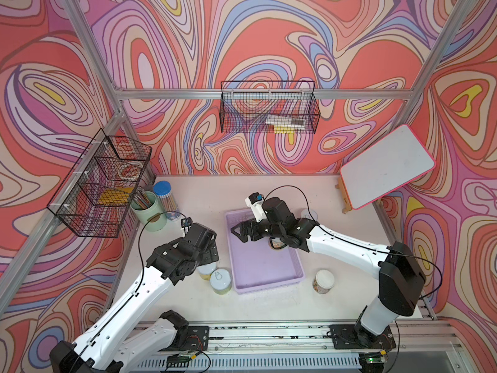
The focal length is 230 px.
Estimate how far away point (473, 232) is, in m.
0.684
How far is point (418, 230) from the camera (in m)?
0.917
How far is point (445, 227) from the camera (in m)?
0.777
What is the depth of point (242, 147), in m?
1.141
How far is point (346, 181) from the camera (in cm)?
113.7
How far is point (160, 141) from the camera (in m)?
1.100
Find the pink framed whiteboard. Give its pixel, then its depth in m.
(367, 177), 1.103 m
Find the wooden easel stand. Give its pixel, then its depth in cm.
(348, 207), 103.5 cm
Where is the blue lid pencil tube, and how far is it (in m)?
(162, 188), 0.908 m
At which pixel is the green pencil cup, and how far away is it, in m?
(146, 206), 0.939 m
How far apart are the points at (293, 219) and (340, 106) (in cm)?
61.8
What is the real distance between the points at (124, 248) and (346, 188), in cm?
106.6
